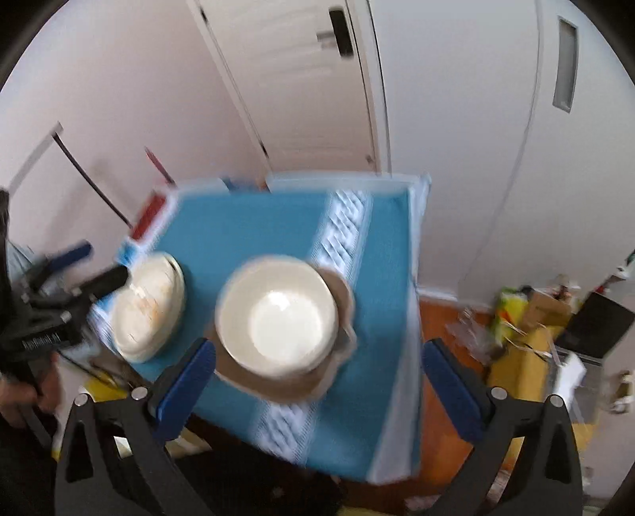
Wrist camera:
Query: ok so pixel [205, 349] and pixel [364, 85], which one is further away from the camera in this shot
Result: pixel [364, 85]
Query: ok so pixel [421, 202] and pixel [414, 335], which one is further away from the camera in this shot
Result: pixel [421, 202]
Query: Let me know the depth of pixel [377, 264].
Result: 12.6 in
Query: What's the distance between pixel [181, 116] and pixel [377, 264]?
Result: 50.4 in
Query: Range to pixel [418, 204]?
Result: 12.1 in
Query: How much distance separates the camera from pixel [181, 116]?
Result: 37.1 in
